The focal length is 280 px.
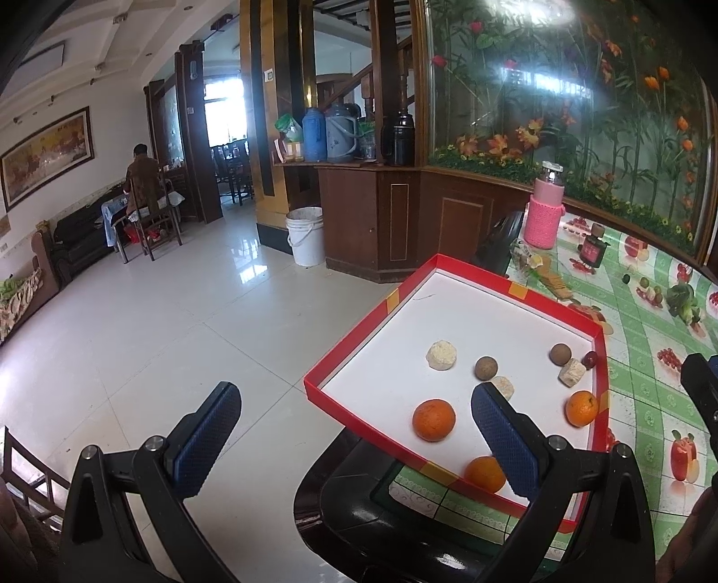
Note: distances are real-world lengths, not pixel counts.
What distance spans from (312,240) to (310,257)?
0.134m

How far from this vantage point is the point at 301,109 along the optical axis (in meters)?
1.642

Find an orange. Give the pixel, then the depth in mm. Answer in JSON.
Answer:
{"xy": [434, 421], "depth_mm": 178}

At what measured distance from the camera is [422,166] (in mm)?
1346

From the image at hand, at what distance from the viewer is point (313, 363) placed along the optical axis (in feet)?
4.097

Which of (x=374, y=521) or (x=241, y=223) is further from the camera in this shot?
(x=241, y=223)

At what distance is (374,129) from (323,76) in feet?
13.087

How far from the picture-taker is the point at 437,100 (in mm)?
1145

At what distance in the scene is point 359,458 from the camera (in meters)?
0.193

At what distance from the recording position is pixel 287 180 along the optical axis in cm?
184.3

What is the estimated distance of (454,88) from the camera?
105.2cm

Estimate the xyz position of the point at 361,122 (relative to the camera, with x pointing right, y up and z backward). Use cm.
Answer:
(2.7, 108.4, -140.6)

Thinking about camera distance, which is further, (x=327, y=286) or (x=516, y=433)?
(x=327, y=286)

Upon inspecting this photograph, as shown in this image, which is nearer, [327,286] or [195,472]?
[195,472]

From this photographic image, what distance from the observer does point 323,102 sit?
5.596 ft

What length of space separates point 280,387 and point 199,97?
3.392 m

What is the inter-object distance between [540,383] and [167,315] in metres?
1.999

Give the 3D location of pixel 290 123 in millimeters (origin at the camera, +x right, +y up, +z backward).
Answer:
(-434, 1176, -1495)
